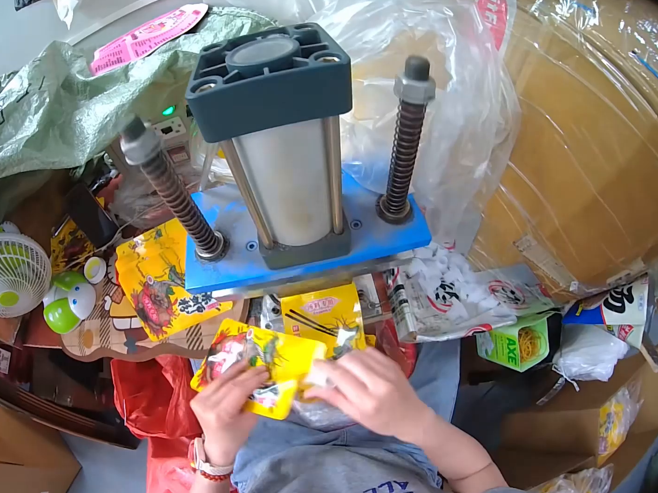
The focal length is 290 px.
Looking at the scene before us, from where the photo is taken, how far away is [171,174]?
0.562 ft

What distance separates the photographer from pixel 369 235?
263 millimetres

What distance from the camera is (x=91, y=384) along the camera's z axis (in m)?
1.050

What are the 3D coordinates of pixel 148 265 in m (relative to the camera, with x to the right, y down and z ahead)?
(-0.324, 0.037, 0.441)

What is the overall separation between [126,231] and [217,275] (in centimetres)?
50.1

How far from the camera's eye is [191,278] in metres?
0.246

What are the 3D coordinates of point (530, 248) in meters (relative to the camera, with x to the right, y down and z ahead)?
(0.242, 0.005, 0.279)

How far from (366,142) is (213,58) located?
5.92 inches

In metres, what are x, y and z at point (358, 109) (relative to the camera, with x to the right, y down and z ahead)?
(0.027, -0.114, 0.218)

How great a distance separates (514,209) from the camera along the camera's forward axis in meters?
0.268

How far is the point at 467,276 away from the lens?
0.454 m

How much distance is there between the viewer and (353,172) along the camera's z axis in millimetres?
277

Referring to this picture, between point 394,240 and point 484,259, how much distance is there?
195mm

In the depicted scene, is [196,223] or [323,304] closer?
[196,223]

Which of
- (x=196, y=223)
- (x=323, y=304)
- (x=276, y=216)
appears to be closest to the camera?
(x=276, y=216)

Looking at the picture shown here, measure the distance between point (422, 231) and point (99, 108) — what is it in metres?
0.407

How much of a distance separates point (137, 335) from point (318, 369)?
1.326 feet

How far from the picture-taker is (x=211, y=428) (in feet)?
0.814

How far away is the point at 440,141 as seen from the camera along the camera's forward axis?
0.601ft

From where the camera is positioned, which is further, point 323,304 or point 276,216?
point 323,304

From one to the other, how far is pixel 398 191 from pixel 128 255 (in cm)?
47.9

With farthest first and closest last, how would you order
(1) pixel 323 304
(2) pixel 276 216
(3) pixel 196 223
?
(1) pixel 323 304 > (3) pixel 196 223 > (2) pixel 276 216
